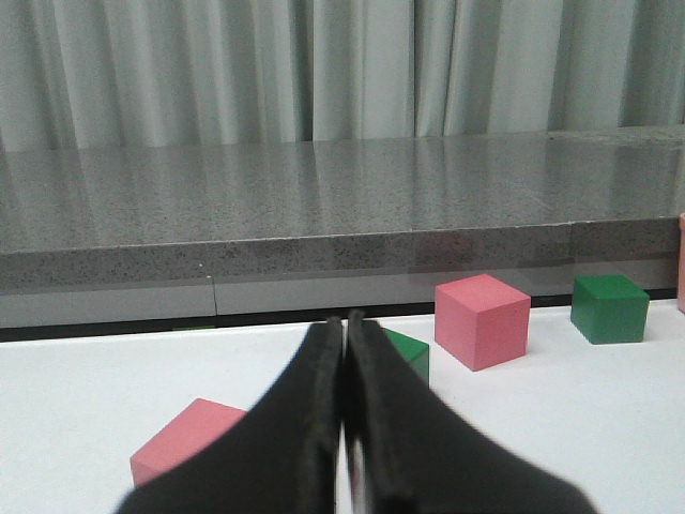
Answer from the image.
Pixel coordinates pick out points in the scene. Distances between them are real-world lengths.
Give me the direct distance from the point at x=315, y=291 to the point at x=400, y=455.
Around 19.8 inches, point to point.

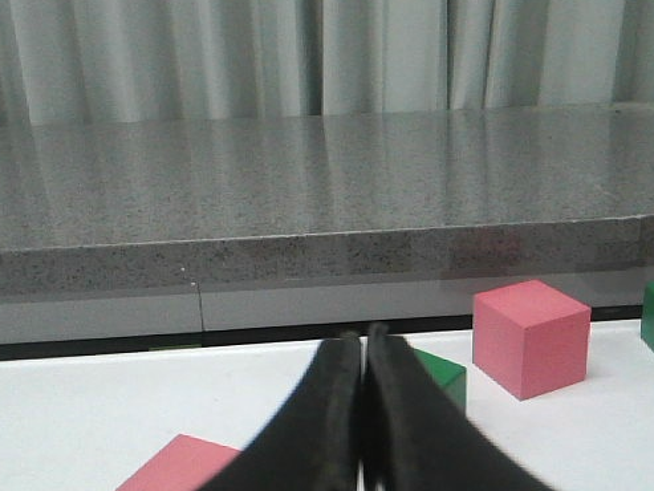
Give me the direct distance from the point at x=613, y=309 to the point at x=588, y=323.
Around 5.0 inches, point to point.

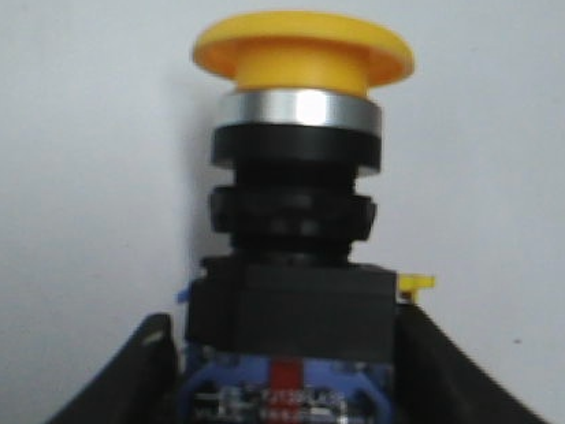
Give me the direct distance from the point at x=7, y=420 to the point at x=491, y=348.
Around 4.5 inches, point to point.

